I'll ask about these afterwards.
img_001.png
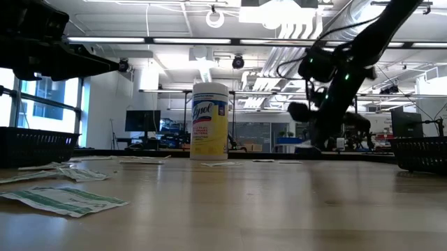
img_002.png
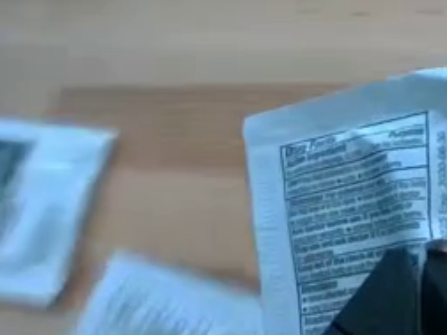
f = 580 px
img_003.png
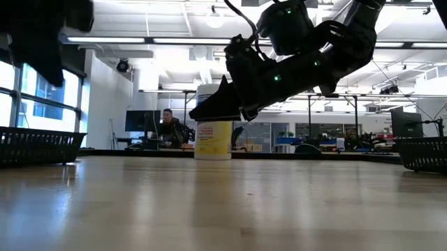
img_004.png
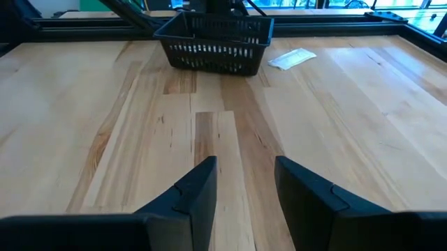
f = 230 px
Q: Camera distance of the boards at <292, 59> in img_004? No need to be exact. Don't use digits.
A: thirty-seven centimetres
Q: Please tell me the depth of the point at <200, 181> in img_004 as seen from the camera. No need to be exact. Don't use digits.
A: eight centimetres
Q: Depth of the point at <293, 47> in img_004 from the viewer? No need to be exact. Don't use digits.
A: forty-one centimetres
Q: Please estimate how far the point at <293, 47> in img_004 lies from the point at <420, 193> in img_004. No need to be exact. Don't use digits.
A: thirty centimetres
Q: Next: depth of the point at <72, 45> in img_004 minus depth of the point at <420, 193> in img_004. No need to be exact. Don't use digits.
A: twenty-two centimetres
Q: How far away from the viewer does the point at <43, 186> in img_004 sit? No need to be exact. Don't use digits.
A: nineteen centimetres
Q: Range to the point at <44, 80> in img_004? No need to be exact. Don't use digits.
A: thirty-two centimetres
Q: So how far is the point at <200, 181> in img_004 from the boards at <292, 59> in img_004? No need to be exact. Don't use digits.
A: thirty-four centimetres
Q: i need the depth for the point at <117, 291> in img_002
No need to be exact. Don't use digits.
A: seventeen centimetres
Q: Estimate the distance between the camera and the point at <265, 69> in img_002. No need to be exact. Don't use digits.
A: eighteen centimetres
